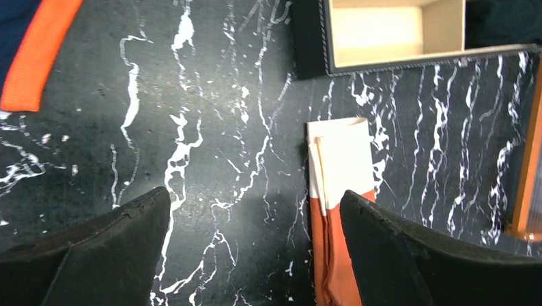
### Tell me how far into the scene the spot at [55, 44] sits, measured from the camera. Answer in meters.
From where the picture was taken, the spot at [55, 44] is about 0.193 m away.

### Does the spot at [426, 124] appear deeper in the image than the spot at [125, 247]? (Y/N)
Y

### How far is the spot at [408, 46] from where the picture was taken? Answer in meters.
The z-distance from the camera to the spot at [408, 46] is 0.334 m.

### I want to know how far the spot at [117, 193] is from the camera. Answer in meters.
The image puts the spot at [117, 193] at a depth of 0.224 m.

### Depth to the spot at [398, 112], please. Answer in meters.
The distance from the camera to the spot at [398, 112] is 0.346 m.

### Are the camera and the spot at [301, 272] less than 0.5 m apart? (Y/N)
Y

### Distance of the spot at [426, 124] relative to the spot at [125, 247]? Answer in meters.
Measured in 3D, the distance from the spot at [125, 247] to the spot at [426, 124] is 0.369 m.

